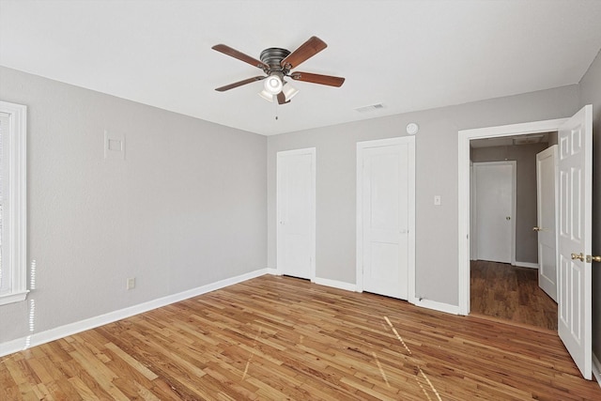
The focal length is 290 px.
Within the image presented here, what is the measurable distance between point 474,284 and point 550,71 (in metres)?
3.35

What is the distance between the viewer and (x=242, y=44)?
2.23m

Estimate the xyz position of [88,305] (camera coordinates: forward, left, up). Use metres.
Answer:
(3.15, 2.30, -1.14)

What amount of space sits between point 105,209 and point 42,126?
994 mm

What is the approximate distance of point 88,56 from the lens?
7.95 ft

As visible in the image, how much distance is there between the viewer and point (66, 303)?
9.80 ft

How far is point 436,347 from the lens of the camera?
2746 millimetres

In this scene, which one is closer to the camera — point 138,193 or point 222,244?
point 138,193

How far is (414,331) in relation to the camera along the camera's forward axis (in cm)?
310

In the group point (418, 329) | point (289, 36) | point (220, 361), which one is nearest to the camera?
point (289, 36)

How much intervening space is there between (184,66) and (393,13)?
1.78 m

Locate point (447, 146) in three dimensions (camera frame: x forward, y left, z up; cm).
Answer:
(366, -185, 69)

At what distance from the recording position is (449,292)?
3633 millimetres

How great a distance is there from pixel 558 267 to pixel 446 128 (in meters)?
1.90

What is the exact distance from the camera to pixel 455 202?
142 inches

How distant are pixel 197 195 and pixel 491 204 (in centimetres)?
599

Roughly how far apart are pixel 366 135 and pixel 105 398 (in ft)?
13.2

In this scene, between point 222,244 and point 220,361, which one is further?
point 222,244

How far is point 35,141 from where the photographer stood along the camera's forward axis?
2781mm

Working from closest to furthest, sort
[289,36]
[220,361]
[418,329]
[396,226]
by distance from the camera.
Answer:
[289,36]
[220,361]
[418,329]
[396,226]

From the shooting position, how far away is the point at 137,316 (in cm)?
348

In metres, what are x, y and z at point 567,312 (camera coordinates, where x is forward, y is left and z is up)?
(2.62, -2.41, -1.01)

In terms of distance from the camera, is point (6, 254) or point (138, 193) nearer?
point (6, 254)
